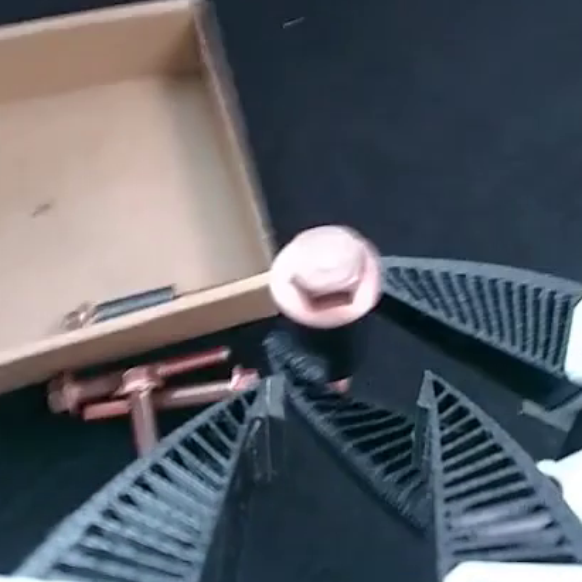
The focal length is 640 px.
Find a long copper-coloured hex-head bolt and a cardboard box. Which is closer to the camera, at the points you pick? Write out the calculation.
Long copper-coloured hex-head bolt: pixel (67, 392), depth ≈ 26.2 cm
Cardboard box: pixel (77, 170), depth ≈ 31.3 cm
Comparison: 26.2 < 31.3
Closer: long copper-coloured hex-head bolt
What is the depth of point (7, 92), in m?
0.32
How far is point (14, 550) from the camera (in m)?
0.26
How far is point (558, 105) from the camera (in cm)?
34.7
